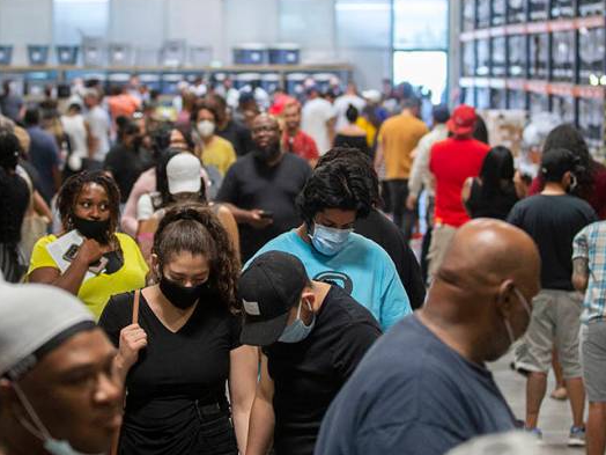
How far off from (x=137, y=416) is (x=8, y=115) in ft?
62.2

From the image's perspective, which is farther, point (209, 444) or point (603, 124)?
point (603, 124)

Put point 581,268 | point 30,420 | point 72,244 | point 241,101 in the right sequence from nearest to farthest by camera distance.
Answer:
point 30,420 < point 72,244 < point 581,268 < point 241,101

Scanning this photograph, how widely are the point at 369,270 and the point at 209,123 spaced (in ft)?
22.1

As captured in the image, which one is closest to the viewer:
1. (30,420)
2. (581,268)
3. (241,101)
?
(30,420)

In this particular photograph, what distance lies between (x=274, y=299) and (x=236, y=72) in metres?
27.4

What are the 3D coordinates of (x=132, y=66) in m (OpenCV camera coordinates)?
(-3.67, -3.46, 31.36)

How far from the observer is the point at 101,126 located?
19.2 m

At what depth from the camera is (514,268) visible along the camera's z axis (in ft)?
9.31

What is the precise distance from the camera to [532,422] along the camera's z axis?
849cm

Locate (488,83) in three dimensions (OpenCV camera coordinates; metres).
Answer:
(3.35, -2.59, 26.52)

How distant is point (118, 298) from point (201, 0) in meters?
29.4

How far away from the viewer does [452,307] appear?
2.88 meters

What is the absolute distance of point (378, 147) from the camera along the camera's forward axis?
15.9 metres

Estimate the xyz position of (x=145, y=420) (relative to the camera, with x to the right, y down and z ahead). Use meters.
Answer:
(-0.51, 0.63, 4.75)

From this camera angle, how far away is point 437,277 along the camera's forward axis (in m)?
2.96

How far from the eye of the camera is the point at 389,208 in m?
16.3

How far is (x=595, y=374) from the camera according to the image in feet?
24.3

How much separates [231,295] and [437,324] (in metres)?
2.12

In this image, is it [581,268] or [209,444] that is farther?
[581,268]

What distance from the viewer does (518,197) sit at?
10.5 metres

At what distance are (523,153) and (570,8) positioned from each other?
15.9 ft

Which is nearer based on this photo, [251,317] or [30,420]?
[30,420]
